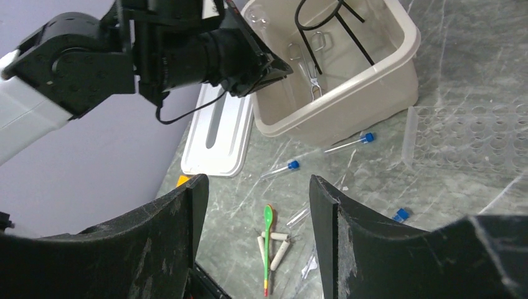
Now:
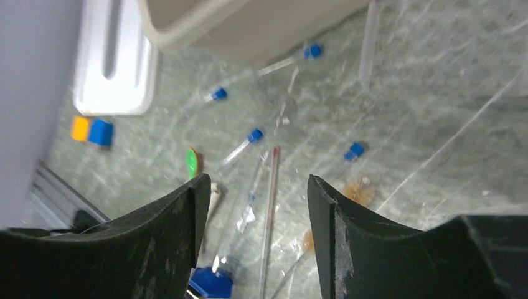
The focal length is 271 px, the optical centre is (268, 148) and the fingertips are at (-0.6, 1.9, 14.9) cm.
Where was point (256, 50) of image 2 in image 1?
[325, 135]
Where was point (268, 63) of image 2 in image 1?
[332, 144]
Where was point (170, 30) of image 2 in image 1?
[273, 124]
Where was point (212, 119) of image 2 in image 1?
[286, 184]
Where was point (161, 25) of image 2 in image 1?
[268, 123]
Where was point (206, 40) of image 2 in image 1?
[293, 130]
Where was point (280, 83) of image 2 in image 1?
[341, 159]
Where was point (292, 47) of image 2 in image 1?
[351, 134]
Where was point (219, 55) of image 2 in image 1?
[297, 137]
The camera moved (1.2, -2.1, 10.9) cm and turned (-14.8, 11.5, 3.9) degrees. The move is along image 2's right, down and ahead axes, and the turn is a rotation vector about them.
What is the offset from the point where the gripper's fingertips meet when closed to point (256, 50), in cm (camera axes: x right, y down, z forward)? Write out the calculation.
In image 1: (325, 135)
Lens distortion: small, but the point shifts too little to triangulate reliably
Estimated depth ≈ 28.4 cm
Right of the camera = (x - centre x) × depth / focal length = (256 - 268) × 28.4 / 271 = -1.3 cm
Down from the camera = (y - centre y) × depth / focal length = (50 - 148) × 28.4 / 271 = -10.3 cm
From the fingertips = (right, down, depth) - fingertips = (-1.3, -10.3, 28.4) - (-0.6, 1.9, 14.9) = (-0.7, -12.2, 13.5) cm
Between the fingers? no
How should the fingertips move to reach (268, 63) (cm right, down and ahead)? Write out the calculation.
In image 1: (332, 144)
Lens distortion: small
Corrected for the turn = (332, 144) rotated by (14.8, -11.5, -3.9) degrees = (275, 70)
Shift in x = 275 - 268 = 7 px, too small to triangulate
Estimated depth ≈ 34.0 cm
Right of the camera = (x - centre x) × depth / focal length = (268 - 268) × 34.0 / 271 = 0.0 cm
Down from the camera = (y - centre y) × depth / focal length = (63 - 148) × 34.0 / 271 = -10.7 cm
From the fingertips = (right, down, depth) - fingertips = (0.0, -10.7, 34.0) - (-0.6, 1.9, 14.9) = (0.6, -12.6, 19.1) cm
Between the fingers? no
